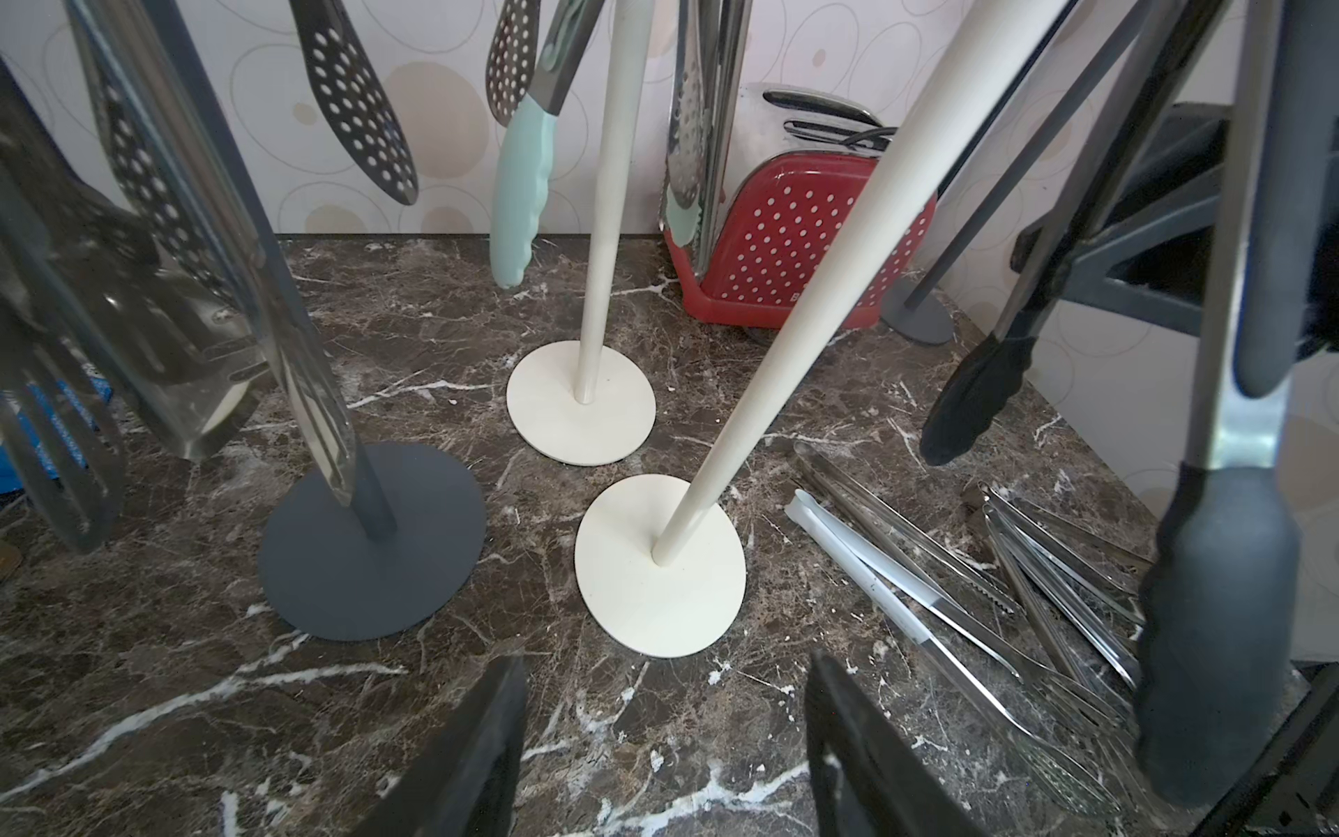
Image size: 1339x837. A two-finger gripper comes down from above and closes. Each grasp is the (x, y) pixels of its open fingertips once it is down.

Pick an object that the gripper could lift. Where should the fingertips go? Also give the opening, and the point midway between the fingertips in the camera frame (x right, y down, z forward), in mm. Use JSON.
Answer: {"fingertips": [[872, 640], [885, 546]], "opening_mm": 87, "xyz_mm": [186, 139, 402]}

